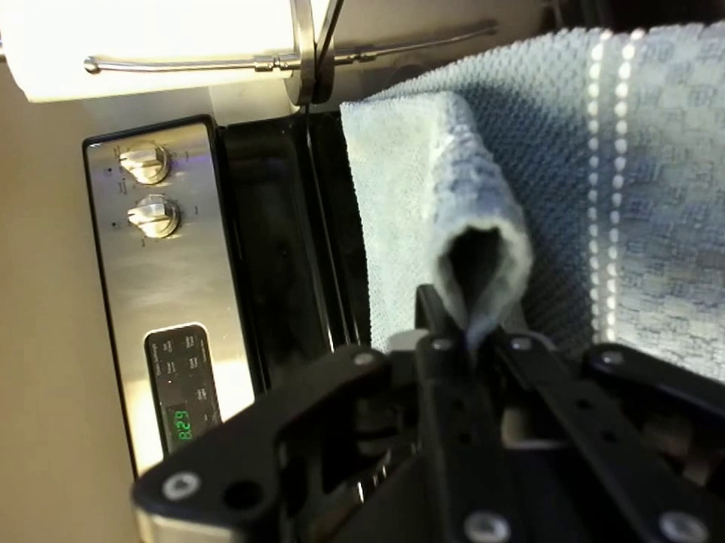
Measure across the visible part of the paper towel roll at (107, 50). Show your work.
Real span ≈ 27.8 cm
Edge pixels: (4, 50), (291, 50)
Apparent span = 291 − 4 = 287 px
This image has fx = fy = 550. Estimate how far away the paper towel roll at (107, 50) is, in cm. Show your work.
Distance from the camera = focal length × real span / apparent span = 550 × 27.8 / 287 = 53.3 cm
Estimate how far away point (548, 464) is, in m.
0.092
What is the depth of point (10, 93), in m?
0.735
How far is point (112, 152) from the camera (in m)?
0.670
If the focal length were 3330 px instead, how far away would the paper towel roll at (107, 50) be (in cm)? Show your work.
Distance from the camera = focal length × real span / apparent span = 3330 × 27.8 / 287 = 322.6 cm
